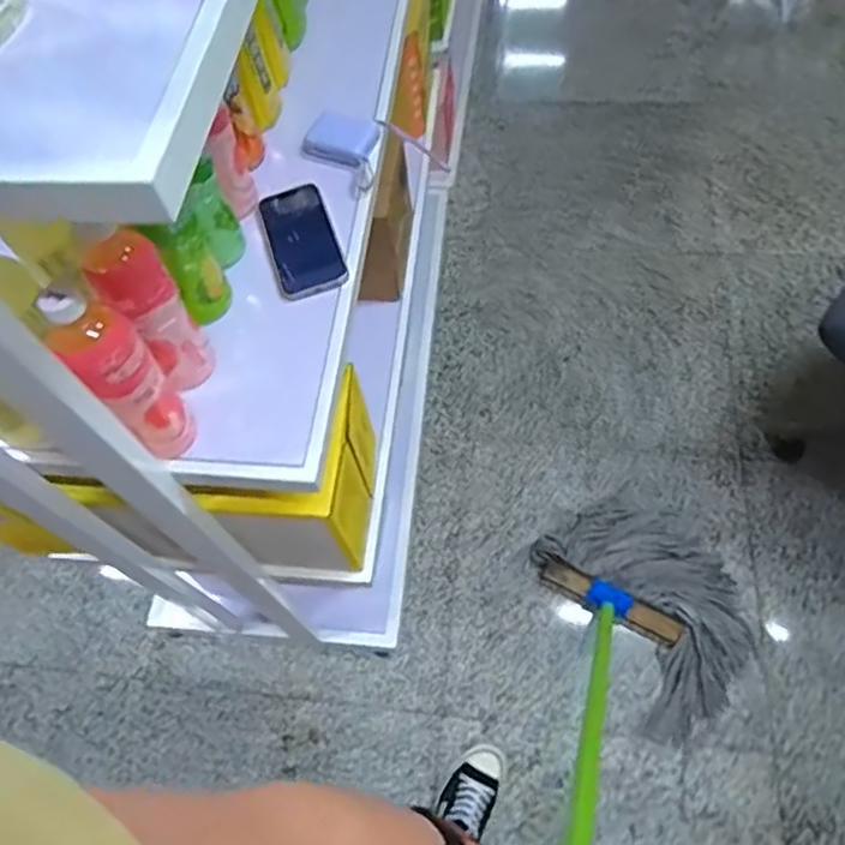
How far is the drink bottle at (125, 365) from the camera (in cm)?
61.1
